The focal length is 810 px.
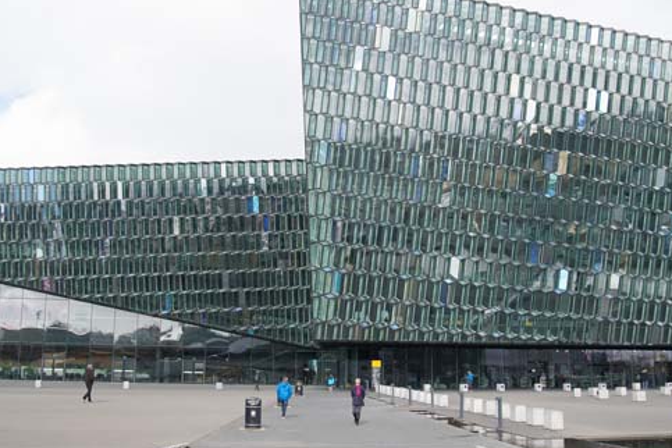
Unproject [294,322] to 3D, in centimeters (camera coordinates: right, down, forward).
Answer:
(-393, 921, 7585)

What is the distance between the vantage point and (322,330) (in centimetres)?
6466

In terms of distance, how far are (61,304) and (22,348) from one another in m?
5.60

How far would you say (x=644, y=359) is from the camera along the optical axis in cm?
7958

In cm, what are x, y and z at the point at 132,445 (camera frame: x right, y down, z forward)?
(-491, 536, 1942)

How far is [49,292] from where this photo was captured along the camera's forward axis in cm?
7788

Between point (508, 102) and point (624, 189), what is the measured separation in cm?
1331

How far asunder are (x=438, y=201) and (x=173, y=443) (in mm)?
49605

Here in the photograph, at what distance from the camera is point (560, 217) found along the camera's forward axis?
7059 centimetres

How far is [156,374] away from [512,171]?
38.6 metres

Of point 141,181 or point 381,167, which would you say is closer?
point 381,167

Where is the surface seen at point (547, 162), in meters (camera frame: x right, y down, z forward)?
(18.35, -5.37, 70.58)

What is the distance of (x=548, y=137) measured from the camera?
70903 millimetres

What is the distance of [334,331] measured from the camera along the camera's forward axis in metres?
64.8

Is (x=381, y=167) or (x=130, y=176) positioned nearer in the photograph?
(x=381, y=167)

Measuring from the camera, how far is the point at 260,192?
77941 millimetres

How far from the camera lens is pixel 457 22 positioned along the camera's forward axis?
70.0m

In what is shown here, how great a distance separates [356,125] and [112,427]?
44534 mm

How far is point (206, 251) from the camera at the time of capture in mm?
77386

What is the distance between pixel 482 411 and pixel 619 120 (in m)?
47.3
